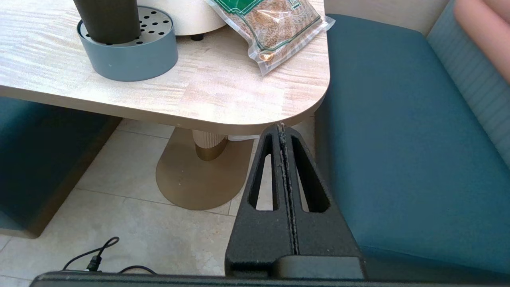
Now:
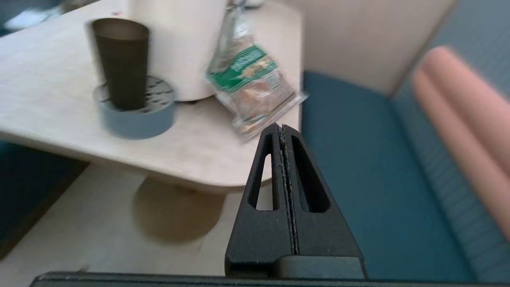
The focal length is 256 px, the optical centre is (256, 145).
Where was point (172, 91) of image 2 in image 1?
[170, 20]
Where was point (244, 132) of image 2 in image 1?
[263, 63]
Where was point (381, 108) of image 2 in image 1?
[417, 46]
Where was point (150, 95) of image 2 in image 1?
[144, 26]
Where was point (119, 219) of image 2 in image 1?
[144, 188]
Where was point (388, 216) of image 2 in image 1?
[434, 163]
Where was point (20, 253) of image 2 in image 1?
[55, 225]
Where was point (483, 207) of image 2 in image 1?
out of view
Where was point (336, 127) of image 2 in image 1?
[366, 71]
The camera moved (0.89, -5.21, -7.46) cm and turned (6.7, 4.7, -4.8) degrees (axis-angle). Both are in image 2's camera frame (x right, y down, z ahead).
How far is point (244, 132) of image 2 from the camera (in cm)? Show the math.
In image 1: (263, 63)
Lens distortion: small
Corrected for the turn = (263, 63) rotated by (-6.7, -4.7, 4.8) degrees = (248, 95)
Parallax in y = 95 - 132 = -37 px
Pixels from centre = 95 - 145 = -50 px
Depth = (focal length · move down - pixels from centre · move ahead) / parallax = (256 · (-5.21) - (-50) · (-7.46)) / (-37) = (-1333.76 - 373) / (-37) = -1706.76 / (-37) = 46.1 cm
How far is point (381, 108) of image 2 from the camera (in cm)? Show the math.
In image 1: (417, 46)
Lens distortion: small
Corrected for the turn = (417, 46) rotated by (-6.7, -4.7, 4.8) degrees = (390, 94)
Parallax in y = 94 - 108 = -14 px
Pixels from centre = 94 - 145 = -51 px
Depth = (focal length · move down - pixels from centre · move ahead) / parallax = (256 · (-5.21) - (-51) · (-7.46)) / (-14) = (-1333.76 - 380.46) / (-14) = -1714.22 / (-14) = 122.4 cm
